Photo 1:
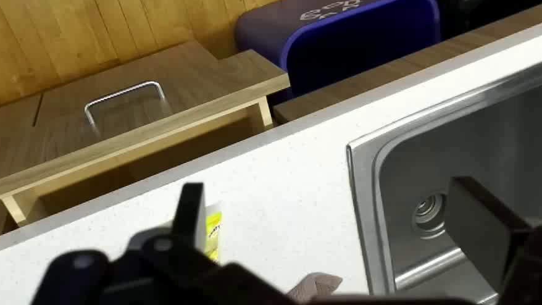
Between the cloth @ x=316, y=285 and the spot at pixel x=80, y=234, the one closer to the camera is the spot at pixel x=80, y=234.
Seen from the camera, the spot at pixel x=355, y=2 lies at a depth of 960 millimeters.
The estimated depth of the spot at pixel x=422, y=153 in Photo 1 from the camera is 773 millimeters.
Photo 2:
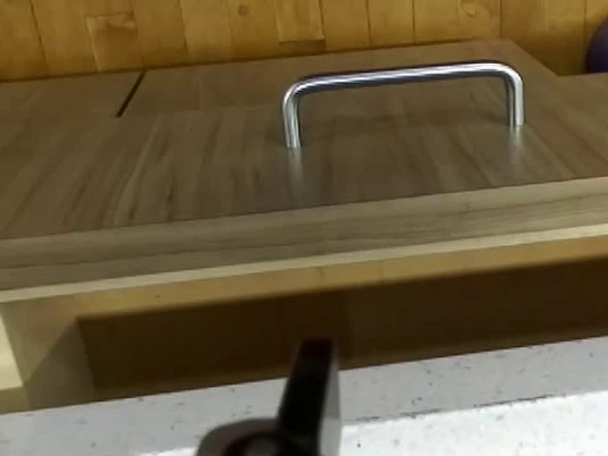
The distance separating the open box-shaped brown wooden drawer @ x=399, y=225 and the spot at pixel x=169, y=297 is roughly 168 millimeters.
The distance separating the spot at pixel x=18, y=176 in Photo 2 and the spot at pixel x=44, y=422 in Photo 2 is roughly 114 millimeters.
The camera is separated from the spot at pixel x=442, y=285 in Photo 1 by 954 millimeters.
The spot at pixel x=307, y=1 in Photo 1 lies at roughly 1150 millimeters from the camera.
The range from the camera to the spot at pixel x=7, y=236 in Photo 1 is 525 millimeters.
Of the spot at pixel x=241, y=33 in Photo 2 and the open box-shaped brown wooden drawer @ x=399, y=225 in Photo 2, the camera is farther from the spot at pixel x=241, y=33 in Photo 2.
